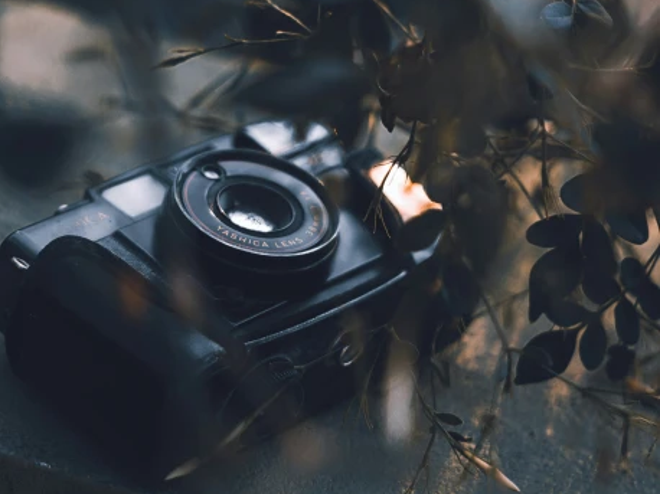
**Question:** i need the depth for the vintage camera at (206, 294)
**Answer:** 51.9 centimetres

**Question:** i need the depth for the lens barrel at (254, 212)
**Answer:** 55.7 centimetres

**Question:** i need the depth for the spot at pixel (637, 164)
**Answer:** 40.7 centimetres

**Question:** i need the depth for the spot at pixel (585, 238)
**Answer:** 45.6 centimetres

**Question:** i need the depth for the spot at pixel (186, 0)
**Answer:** 36.8 centimetres

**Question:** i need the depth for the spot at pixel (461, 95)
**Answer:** 39.0 centimetres

